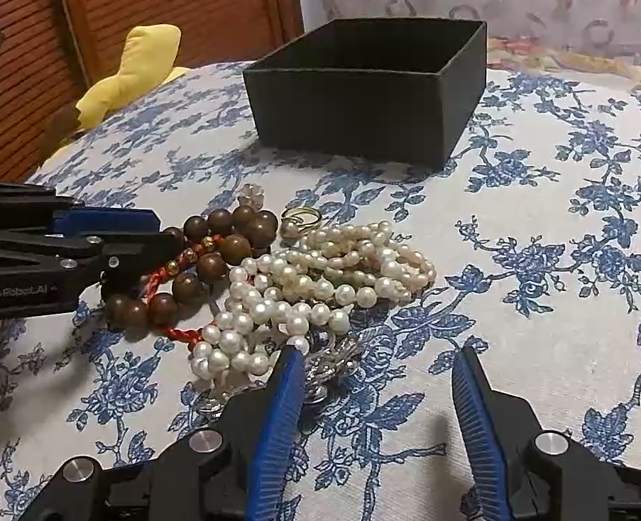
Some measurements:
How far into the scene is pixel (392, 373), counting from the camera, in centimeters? It's 14.8cm away.
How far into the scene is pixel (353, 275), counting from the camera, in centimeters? It's 17.3cm away.
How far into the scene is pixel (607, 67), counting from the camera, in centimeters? It's 100.6cm away.
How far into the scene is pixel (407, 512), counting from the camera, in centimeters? It's 11.1cm away.
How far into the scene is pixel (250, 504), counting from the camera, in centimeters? It's 6.3cm away.
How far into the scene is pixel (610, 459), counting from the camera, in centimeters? It's 10.3cm away.
